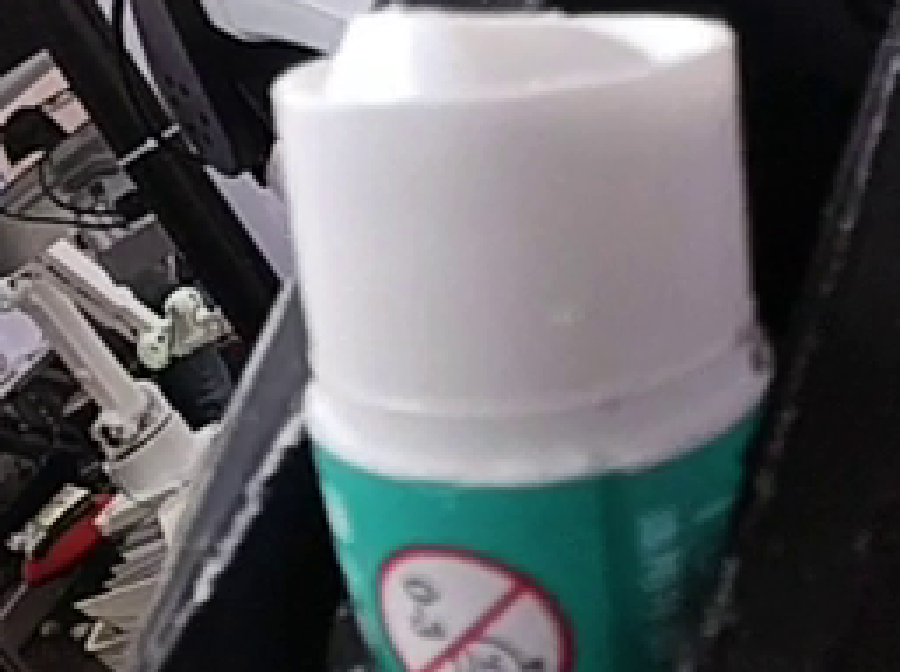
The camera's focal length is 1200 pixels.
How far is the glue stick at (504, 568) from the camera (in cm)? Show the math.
True span ≈ 1.8 cm
Opposite edges: (348, 583), (728, 548)
Span in the image = √((728 − 348)² + (583 − 548)²) = 382 px
Depth = focal length × true span ÷ span in the image = 1200 × 1.8 ÷ 382 = 5.7 cm
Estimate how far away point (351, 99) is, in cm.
4.8
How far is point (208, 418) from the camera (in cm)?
128.4
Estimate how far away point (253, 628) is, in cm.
6.2
